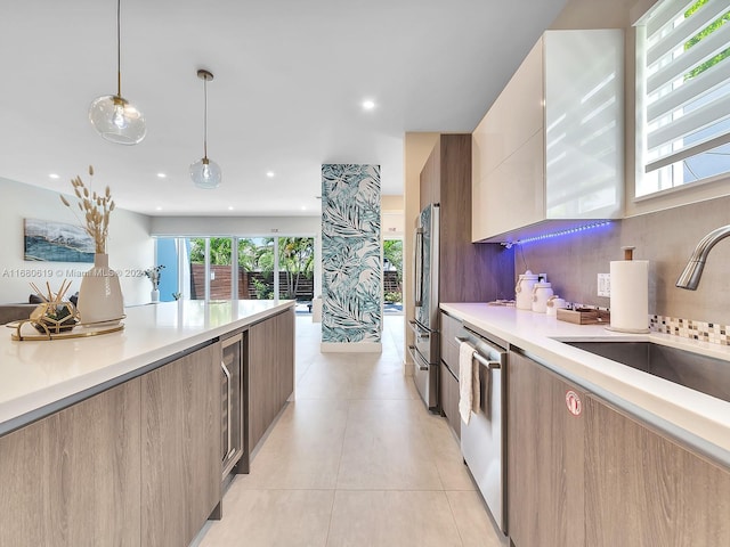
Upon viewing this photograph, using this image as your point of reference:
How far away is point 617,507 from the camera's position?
2.38 ft

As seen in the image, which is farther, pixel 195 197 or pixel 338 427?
pixel 195 197

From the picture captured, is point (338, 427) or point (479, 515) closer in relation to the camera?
point (479, 515)

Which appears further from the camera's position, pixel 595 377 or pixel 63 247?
pixel 63 247

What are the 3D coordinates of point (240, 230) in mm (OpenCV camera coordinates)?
(-3515, -1204, 9125)

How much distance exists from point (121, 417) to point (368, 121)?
11.1 feet

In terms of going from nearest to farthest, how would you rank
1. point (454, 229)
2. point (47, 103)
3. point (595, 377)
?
1. point (595, 377)
2. point (454, 229)
3. point (47, 103)

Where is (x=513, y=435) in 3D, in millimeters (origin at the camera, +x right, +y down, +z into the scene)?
(575, 628, 1252)

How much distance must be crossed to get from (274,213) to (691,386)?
28.9ft

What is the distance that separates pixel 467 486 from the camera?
5.60 ft

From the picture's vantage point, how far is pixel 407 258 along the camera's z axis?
12.4 feet

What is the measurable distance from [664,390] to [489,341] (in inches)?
34.1

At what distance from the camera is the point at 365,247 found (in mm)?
4809

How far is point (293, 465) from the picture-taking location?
1885 mm

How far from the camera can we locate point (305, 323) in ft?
25.6

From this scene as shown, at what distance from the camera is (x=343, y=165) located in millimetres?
4852

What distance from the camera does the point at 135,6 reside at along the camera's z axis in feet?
6.47

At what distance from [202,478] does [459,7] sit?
2856 millimetres

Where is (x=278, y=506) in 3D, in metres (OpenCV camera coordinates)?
(-0.41, 1.12, 1.55)

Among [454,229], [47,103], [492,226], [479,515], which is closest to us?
[479,515]

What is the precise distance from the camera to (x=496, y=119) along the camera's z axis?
2.04 metres

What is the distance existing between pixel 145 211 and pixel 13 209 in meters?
2.95

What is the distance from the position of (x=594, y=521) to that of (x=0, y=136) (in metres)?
6.16
